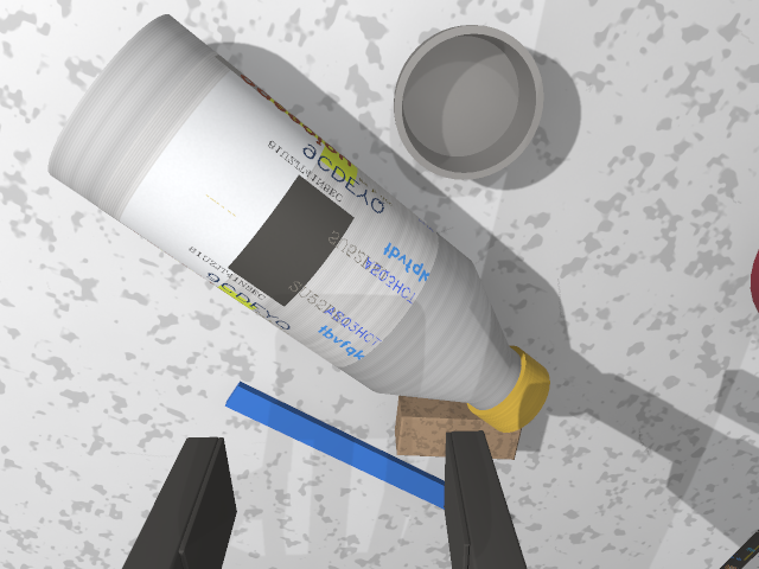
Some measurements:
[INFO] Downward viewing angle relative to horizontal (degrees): 64°
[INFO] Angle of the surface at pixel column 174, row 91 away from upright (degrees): 48°
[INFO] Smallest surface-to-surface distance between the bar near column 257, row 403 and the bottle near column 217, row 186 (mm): 52 mm
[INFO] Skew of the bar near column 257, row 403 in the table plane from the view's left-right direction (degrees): 34°
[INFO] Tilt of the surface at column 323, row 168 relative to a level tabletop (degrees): 63°
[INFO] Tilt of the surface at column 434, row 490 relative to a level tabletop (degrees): 1°
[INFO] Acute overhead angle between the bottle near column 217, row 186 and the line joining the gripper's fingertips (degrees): 42°
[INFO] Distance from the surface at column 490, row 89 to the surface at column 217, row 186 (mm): 99 mm
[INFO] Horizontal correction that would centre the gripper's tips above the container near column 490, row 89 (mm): 62 mm
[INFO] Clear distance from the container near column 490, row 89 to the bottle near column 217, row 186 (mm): 14 mm
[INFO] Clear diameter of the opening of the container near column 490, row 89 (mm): 42 mm
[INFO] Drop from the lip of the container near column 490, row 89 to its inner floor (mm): 16 mm
